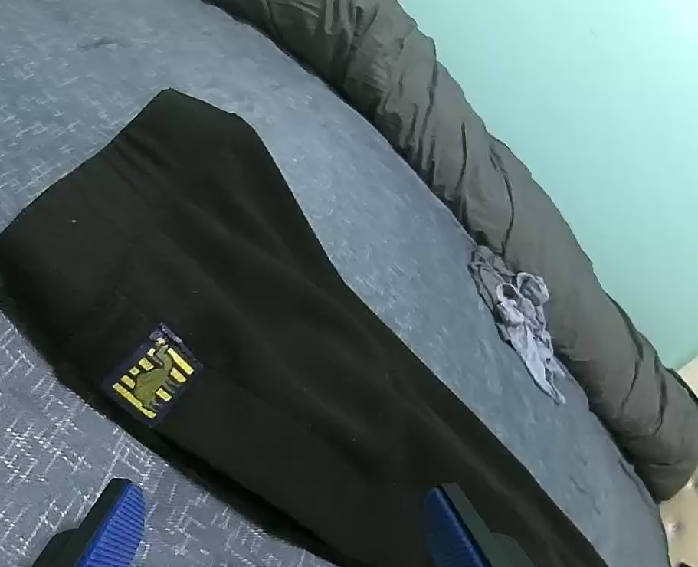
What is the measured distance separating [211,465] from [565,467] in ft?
2.06

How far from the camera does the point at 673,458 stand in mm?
975

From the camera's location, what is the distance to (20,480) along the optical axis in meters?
0.12

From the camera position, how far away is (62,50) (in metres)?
0.28

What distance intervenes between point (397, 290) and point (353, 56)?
0.45 meters

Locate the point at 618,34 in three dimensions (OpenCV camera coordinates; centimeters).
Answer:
(68.3, -64.1, 91.9)

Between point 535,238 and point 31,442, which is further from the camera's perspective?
point 535,238

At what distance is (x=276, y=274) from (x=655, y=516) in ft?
4.26

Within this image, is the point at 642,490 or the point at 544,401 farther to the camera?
the point at 642,490

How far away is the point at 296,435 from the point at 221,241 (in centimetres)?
9.8

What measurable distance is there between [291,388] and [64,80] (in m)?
0.26

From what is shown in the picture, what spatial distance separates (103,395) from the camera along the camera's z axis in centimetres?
16.8

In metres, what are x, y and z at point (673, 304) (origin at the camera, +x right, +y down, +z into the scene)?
(1.021, 0.019, 1.233)

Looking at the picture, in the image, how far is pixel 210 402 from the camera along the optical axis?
17.6 centimetres

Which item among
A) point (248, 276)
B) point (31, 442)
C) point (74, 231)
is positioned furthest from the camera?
point (248, 276)

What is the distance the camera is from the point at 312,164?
0.51m

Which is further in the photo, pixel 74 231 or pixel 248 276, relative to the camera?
pixel 248 276

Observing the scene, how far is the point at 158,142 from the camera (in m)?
0.22

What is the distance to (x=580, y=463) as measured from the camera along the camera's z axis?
0.72m

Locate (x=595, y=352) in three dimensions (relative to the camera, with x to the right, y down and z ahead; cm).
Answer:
(55.6, 13.2, 95.1)

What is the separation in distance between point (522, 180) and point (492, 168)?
0.383 ft

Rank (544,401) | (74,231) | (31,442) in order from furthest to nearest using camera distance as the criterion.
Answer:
(544,401) > (74,231) > (31,442)

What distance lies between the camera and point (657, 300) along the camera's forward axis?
123.4cm
